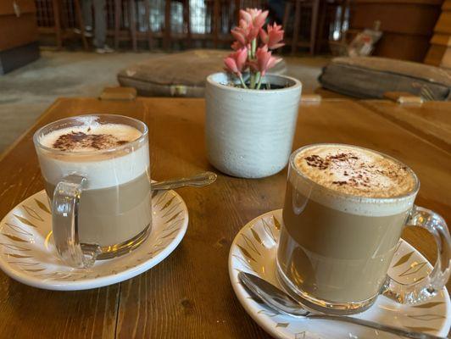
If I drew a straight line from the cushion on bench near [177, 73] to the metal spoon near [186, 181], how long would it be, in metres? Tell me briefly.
0.747 m or so.
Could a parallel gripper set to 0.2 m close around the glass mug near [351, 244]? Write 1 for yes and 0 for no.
1
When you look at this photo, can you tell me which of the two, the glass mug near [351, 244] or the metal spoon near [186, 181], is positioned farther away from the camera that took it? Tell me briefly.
The metal spoon.
